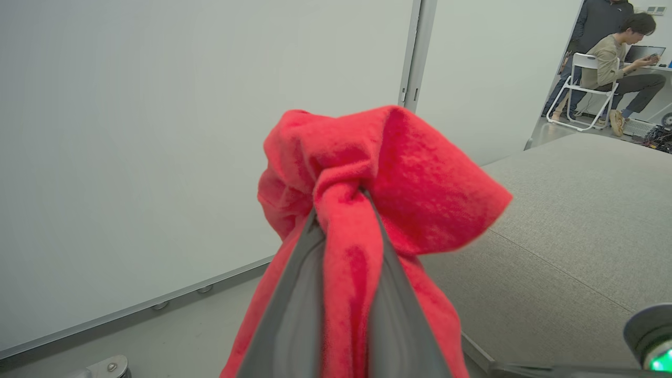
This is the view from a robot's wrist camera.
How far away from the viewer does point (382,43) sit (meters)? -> ~0.591 meters
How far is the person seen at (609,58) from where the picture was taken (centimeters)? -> ~203.8 centimeters
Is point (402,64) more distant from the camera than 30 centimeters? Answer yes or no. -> Yes
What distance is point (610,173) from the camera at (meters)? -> ~0.587 meters
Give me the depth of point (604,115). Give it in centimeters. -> ~233.3 centimeters
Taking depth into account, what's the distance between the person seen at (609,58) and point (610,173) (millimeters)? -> ~2436 millimeters
